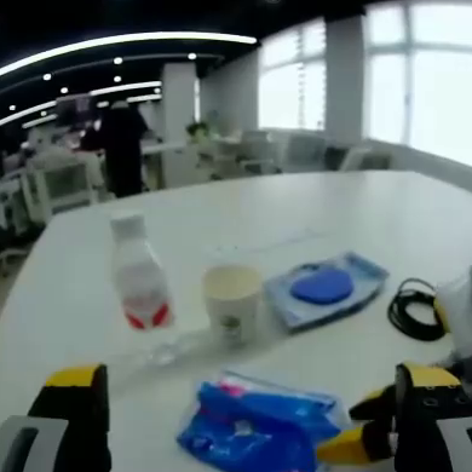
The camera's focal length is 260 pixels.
Width of the paper cup located at column 232, row 299 greater than 1 inch? Answer yes or no.
=> yes
Which of the two, the white table located at column 337, row 217 or the paper cup located at column 232, row 299, is further from the camera?
=> the white table
Checking: how far is the packet located at column 258, row 432 from my camera right now?
=> 7.2 inches
